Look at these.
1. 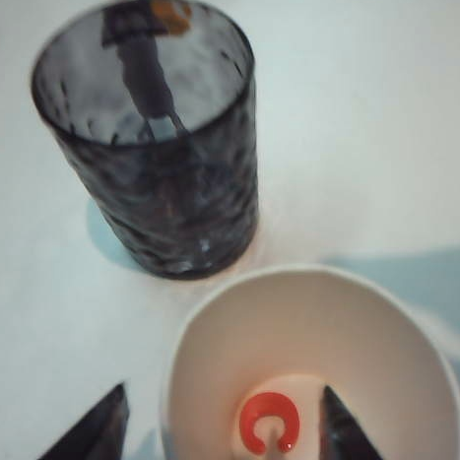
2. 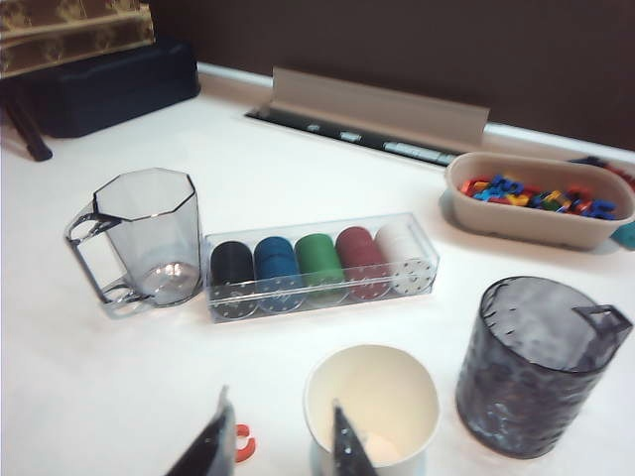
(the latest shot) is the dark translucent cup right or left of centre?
Right

